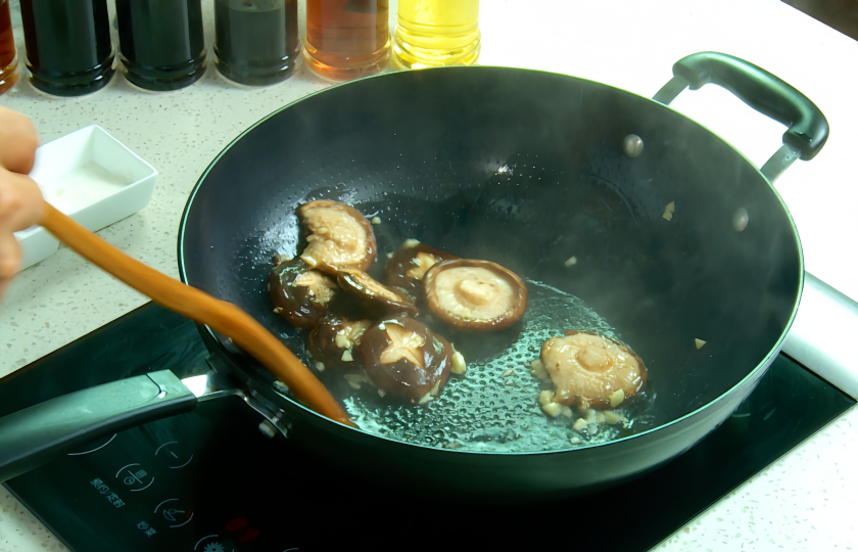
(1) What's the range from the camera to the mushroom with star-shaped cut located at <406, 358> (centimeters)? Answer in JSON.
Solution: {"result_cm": 60}
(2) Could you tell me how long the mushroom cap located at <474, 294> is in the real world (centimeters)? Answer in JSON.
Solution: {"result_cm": 6}
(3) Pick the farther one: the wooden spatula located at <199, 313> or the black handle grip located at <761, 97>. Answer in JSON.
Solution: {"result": "black handle grip"}
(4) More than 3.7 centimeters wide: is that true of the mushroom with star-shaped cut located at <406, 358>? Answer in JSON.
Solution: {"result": true}
